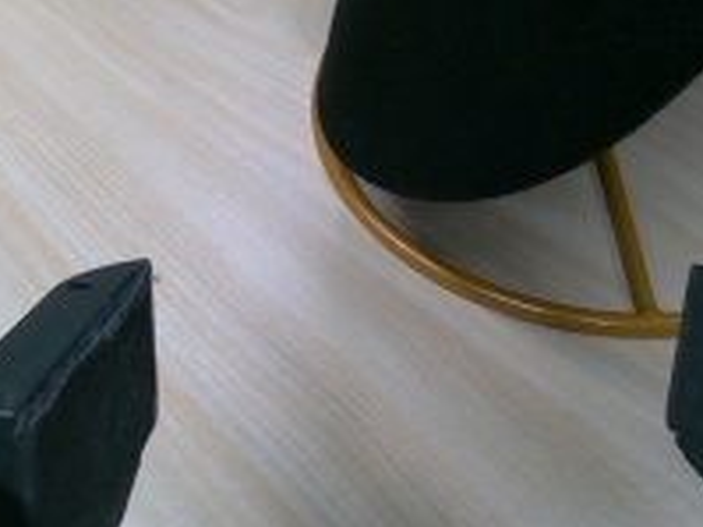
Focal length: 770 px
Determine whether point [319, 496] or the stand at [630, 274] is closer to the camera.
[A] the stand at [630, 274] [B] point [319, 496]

B

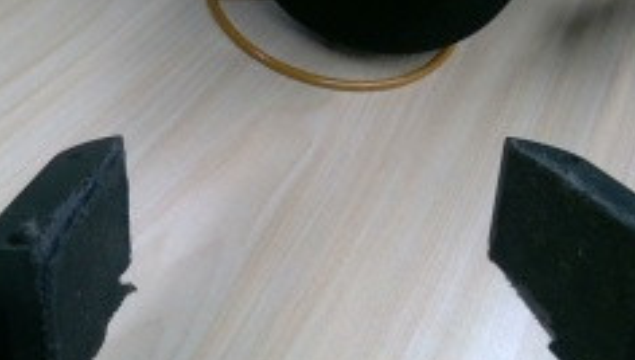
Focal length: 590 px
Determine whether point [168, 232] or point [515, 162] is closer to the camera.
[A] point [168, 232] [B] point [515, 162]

B

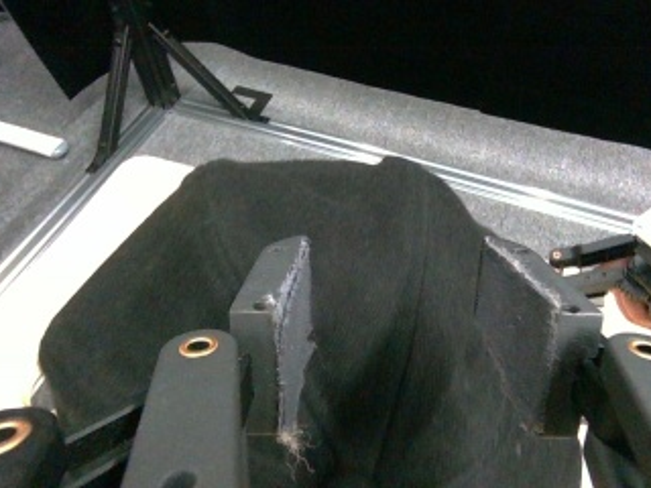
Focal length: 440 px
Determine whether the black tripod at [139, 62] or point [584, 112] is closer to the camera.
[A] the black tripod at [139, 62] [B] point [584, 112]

B

